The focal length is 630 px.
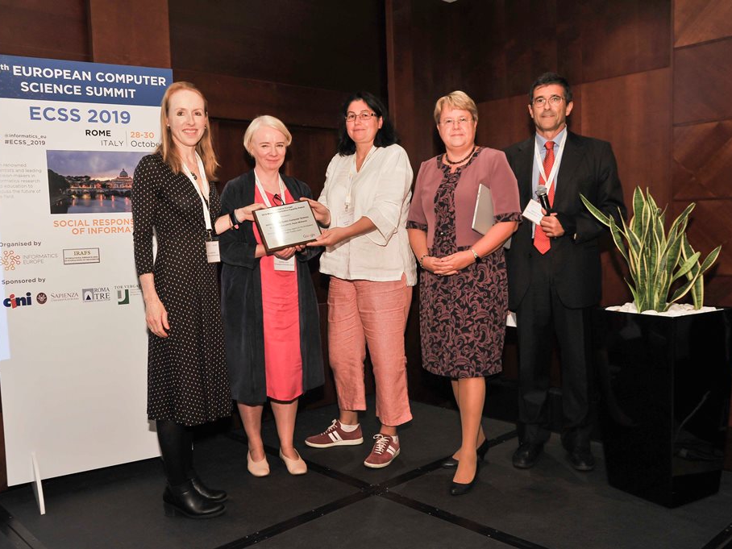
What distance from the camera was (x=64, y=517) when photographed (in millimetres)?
2719

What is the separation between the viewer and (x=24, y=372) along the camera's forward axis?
9.34 feet

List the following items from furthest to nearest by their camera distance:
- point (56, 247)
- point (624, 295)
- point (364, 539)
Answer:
1. point (624, 295)
2. point (56, 247)
3. point (364, 539)

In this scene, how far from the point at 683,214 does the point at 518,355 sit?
1008mm

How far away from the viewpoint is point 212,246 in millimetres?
2639

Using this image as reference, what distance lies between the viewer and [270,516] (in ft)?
8.79

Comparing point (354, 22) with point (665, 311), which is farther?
point (354, 22)

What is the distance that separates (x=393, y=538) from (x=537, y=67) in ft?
10.2

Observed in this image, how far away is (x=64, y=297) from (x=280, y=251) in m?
1.04

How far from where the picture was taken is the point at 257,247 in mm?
2920

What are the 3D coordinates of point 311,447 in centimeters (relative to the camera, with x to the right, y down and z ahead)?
(-31, 97, 355)

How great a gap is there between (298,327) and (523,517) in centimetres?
131

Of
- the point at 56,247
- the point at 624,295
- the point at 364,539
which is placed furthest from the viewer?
the point at 624,295

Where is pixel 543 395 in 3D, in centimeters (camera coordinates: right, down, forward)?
(89, 61, 320)

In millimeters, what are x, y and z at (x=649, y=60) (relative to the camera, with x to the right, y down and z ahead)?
(1621, -1223, 3672)

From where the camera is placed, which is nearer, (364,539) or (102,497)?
(364,539)

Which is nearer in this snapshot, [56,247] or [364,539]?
[364,539]

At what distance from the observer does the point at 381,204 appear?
3.09 m

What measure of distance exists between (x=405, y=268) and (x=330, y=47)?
188cm

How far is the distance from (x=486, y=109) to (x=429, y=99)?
16.4 inches

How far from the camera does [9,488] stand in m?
3.06

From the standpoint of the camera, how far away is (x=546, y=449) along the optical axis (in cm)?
345

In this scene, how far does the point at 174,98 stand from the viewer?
257 centimetres
